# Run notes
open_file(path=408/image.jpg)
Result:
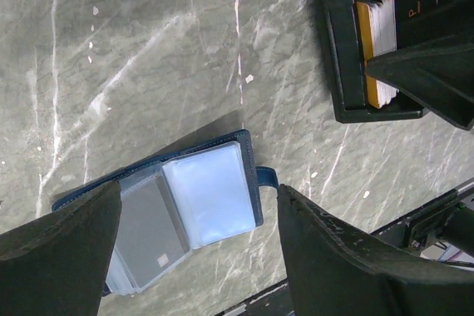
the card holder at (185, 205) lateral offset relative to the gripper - Left: 17 mm
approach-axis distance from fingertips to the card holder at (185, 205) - 69 mm
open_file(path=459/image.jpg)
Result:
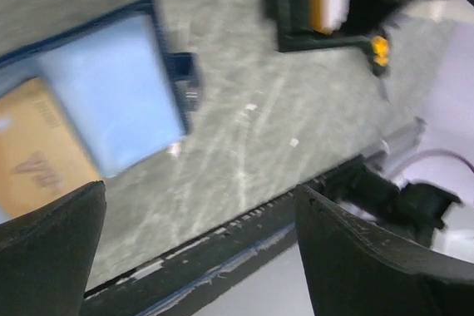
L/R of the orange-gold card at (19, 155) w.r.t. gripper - Left
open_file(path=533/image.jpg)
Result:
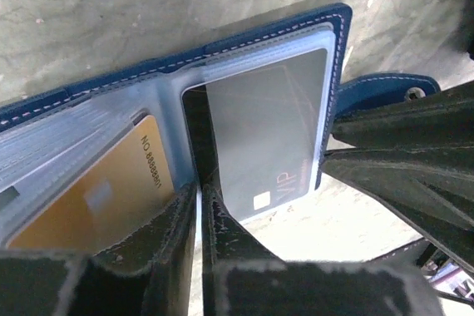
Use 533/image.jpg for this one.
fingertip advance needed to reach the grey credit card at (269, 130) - 18 mm
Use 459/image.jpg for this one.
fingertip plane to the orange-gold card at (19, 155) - 33 mm
